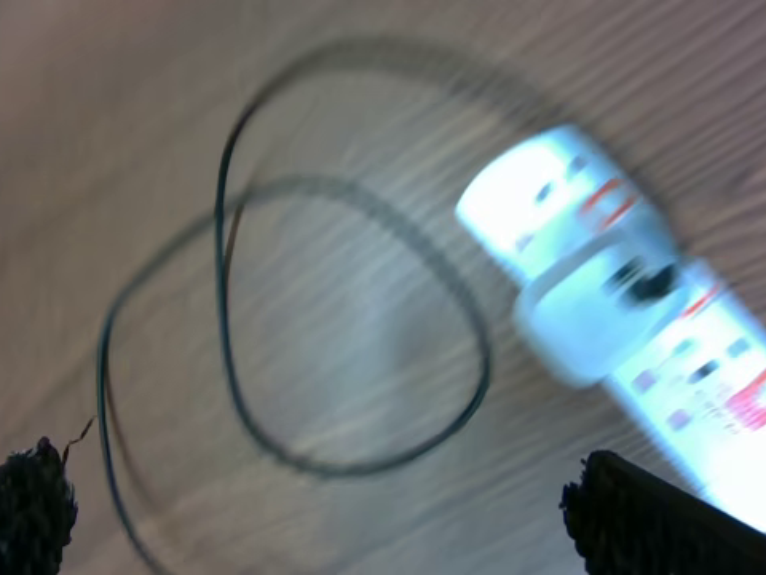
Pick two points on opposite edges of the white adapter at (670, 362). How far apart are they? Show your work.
Real span ≈ 6.9 cm
Endpoints: (624, 406), (737, 301)
Span in pixels = √((737 − 624)² + (406 − 301)²) = 154 px
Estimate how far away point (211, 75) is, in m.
0.321
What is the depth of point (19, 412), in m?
0.360
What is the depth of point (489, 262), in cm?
28.0
